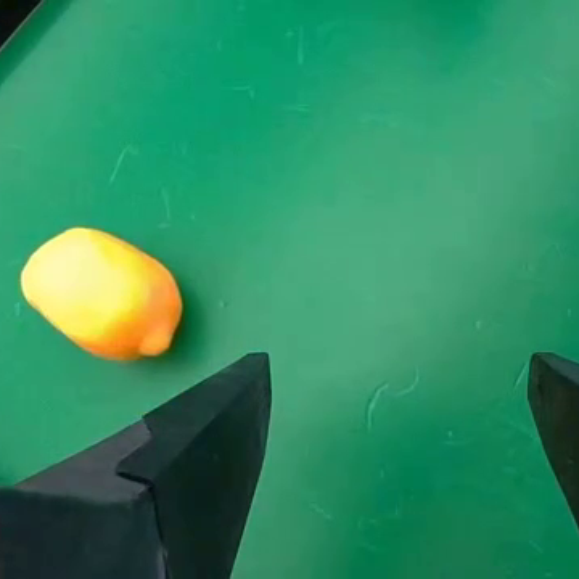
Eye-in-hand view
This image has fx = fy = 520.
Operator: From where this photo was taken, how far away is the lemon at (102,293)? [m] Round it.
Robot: 0.22
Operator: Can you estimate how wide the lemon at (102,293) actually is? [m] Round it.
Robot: 0.05
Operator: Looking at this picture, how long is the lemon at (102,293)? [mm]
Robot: 71
